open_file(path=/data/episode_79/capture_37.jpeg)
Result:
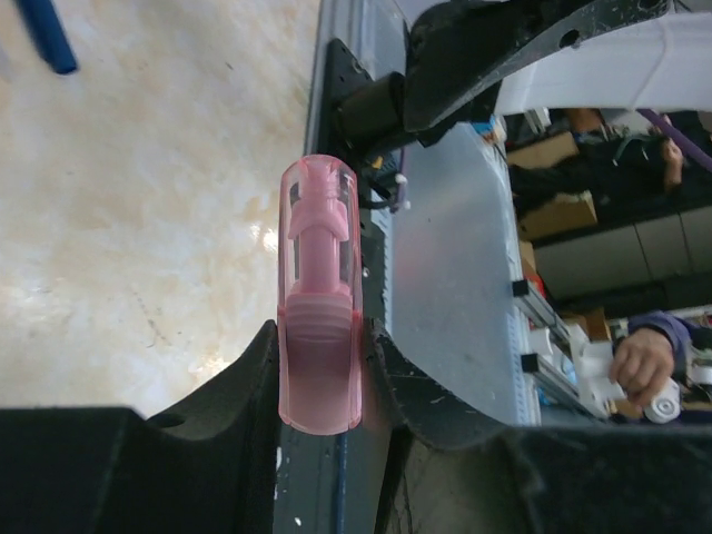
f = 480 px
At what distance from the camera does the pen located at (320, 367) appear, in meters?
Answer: 0.133 metres
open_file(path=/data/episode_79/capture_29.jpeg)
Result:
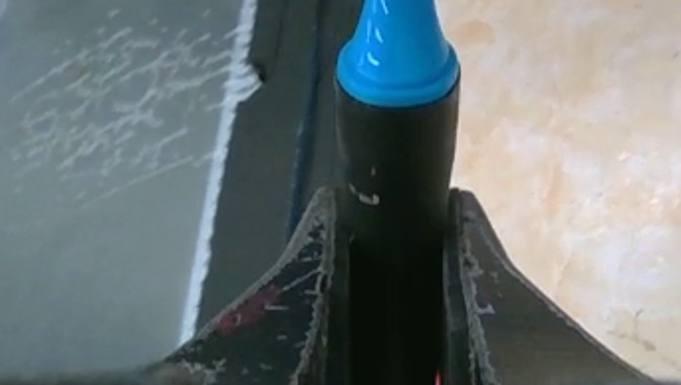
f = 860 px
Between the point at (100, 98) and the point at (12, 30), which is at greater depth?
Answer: The point at (12, 30)
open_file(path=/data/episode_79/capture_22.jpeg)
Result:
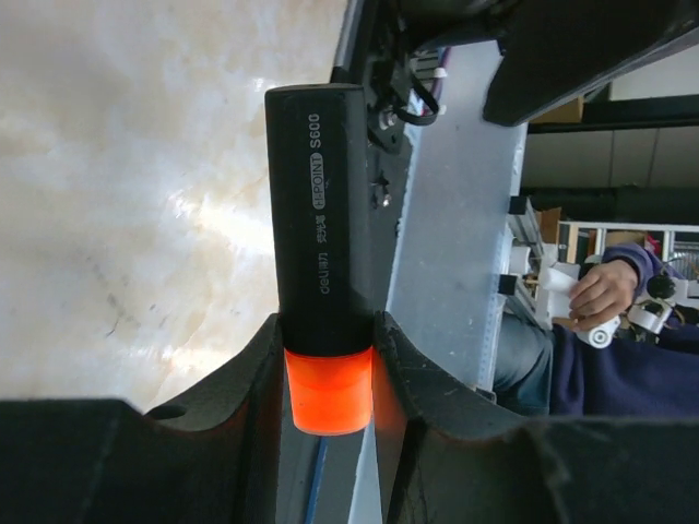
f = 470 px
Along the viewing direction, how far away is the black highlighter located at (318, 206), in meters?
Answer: 0.120 metres
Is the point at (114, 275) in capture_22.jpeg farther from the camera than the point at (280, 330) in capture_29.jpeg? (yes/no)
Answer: Yes
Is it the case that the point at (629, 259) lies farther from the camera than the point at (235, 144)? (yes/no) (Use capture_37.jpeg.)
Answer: Yes
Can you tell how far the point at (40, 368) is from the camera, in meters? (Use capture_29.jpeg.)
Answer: 0.491 metres
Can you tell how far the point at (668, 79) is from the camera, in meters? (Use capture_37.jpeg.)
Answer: 0.346 metres
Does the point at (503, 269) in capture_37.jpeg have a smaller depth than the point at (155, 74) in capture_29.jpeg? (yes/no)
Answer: No
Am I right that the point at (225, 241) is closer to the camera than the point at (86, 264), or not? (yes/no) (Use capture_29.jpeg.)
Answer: Yes
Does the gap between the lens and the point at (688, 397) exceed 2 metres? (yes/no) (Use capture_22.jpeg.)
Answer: No
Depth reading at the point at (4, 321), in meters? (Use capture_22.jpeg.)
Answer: 0.128 metres
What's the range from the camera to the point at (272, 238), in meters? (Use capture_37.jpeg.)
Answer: 0.329 metres
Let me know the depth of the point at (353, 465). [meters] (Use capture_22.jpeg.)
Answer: 0.322 metres
